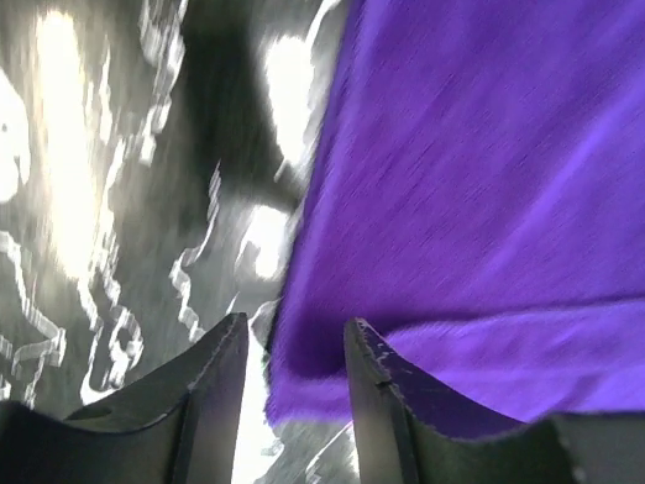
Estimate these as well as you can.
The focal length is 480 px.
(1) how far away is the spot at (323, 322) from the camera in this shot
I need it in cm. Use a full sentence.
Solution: Along the camera's viewing axis, the spot at (323, 322) is 20.4 cm out.
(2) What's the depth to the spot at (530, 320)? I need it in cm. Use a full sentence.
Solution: In this image, the depth of the spot at (530, 320) is roughly 22.9 cm.
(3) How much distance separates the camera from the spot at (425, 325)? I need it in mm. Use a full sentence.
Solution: Along the camera's viewing axis, the spot at (425, 325) is 216 mm out.
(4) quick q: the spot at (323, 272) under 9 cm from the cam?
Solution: No
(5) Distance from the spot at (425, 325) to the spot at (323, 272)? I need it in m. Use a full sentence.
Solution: Measured point to point, the spot at (323, 272) and the spot at (425, 325) are 0.057 m apart.
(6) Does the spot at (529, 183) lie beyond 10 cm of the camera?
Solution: Yes
